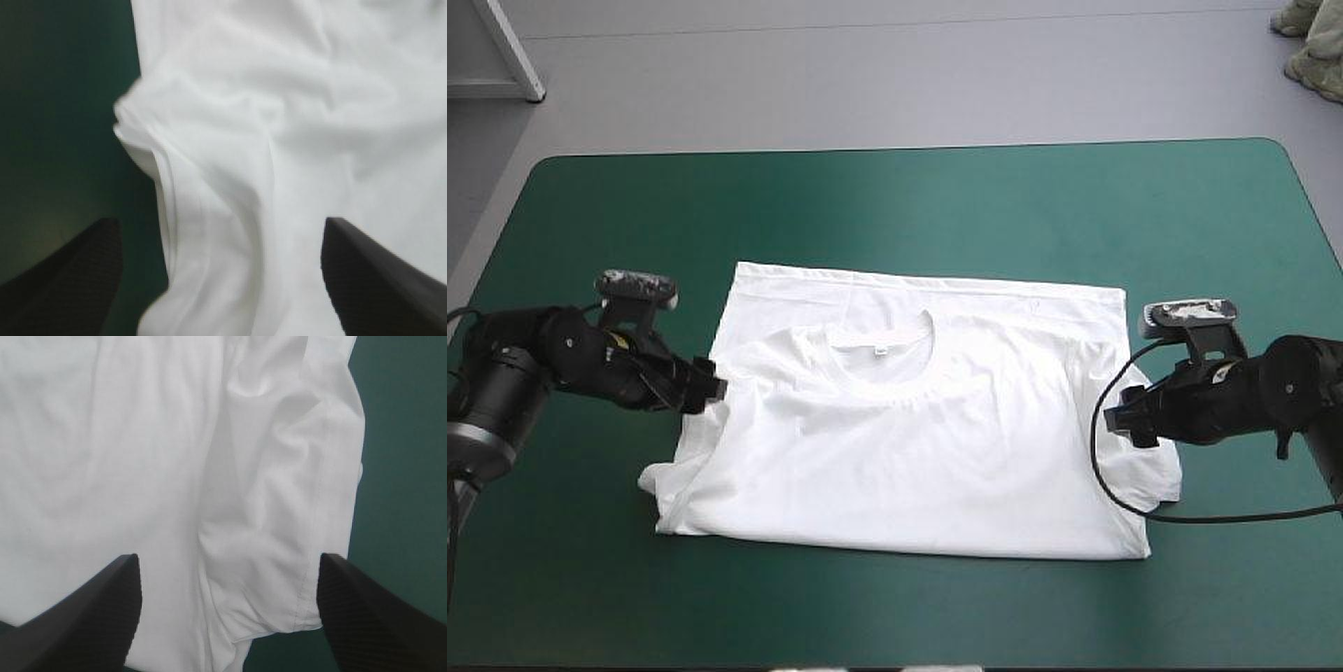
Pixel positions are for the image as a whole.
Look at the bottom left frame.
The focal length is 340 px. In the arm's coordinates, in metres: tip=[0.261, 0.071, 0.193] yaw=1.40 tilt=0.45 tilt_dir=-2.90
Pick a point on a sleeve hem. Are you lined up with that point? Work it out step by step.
Sleeve hem: pixel (317, 511)
Where the gripper would land: (255, 543)
Error right in the image ≈ 0.041 m
Error up in the image ≈ 0.022 m
Image right, in the arm's axes = (cos(yaw), sin(yaw)) = (cos(1.40), sin(1.40)) = (0.170, 0.985)
Image up, in the arm's axes = (-sin(yaw), cos(yaw)) = (-0.985, 0.170)
Move = error right × image right + error up × image up = 0.041 × (0.170, 0.985) + 0.022 × (-0.985, 0.170) = (-0.015, 0.044) m
Goal = tip + move = (0.261, 0.071) + (-0.015, 0.044) = (0.246, 0.115) m
Distance to move = √((-0.015)² + 0.044²) = 0.046 m
Lined up (within 0.02 m)? 0.046 ≥ 0.02, so no
